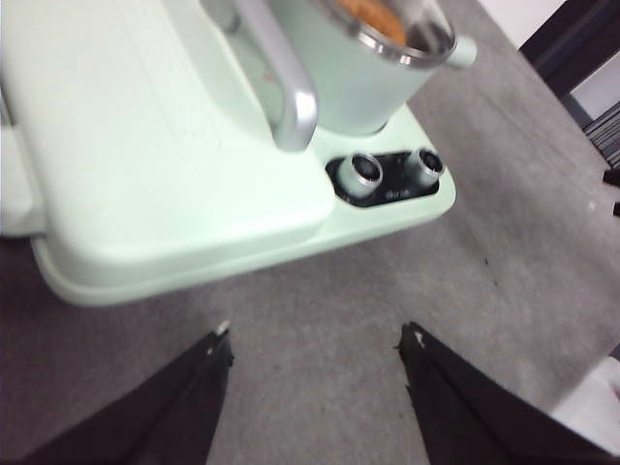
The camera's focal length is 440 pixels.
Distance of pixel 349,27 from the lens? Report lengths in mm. About 302 millimetres.
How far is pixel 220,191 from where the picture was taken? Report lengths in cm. Its depth is about 24.5 centimetres.
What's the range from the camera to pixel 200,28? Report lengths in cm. Roughly 31.1 centimetres from the viewpoint.
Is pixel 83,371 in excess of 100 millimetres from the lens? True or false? true
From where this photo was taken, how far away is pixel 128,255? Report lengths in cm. Pixel 128,255 sits about 20.7 centimetres away.
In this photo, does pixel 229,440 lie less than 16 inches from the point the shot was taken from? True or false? true
